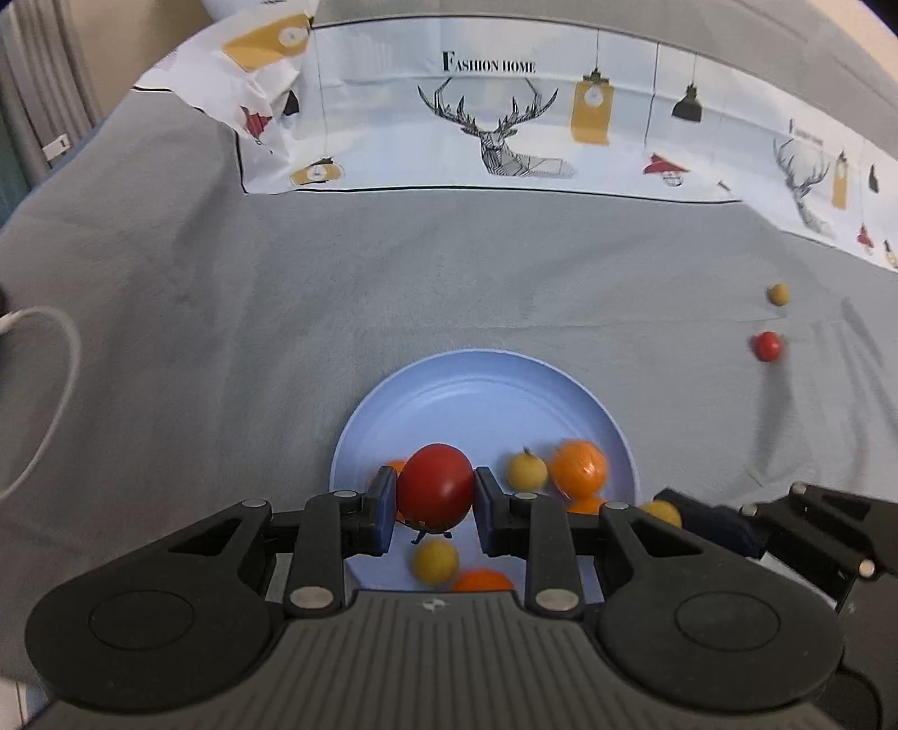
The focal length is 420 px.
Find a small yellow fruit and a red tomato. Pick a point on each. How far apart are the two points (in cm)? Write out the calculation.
Small yellow fruit: at (778, 294), depth ≈ 37.4 cm
Red tomato: at (436, 486), depth ≈ 13.2 cm
Offset across the image ≈ 43.5 cm
Depth offset = 37.4 - 13.2 = 24.2 cm
Distance = √(offset across the image² + depth offset²) = √(43.5² + 24.2²) = 49.8 cm
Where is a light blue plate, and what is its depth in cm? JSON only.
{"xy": [477, 393], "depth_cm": 29.1}
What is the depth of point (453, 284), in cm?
36.0
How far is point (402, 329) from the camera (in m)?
0.330
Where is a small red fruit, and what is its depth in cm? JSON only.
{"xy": [766, 346], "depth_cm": 32.7}
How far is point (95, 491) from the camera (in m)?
0.164
